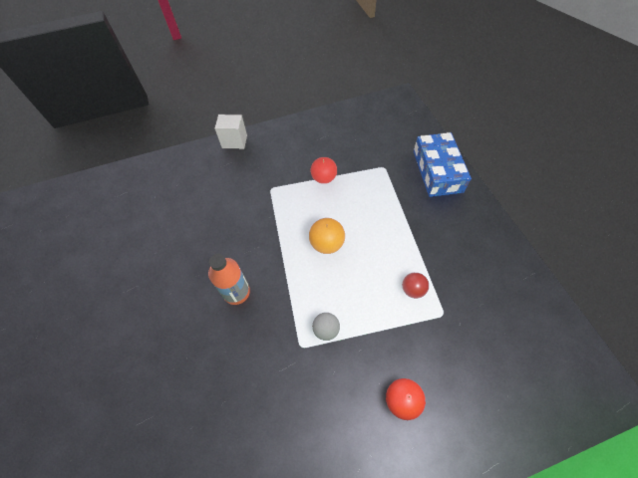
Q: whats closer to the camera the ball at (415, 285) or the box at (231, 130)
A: The ball is nearer the lens.
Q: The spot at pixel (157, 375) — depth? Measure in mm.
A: The camera is 720 millimetres from the spot at pixel (157, 375).
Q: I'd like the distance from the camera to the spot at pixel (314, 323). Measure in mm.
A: About 718 millimetres.
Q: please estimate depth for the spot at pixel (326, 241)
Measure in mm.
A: The camera is 785 millimetres from the spot at pixel (326, 241).
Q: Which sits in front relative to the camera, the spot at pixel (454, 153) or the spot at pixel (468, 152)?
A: The spot at pixel (454, 153) is nearer the lens.
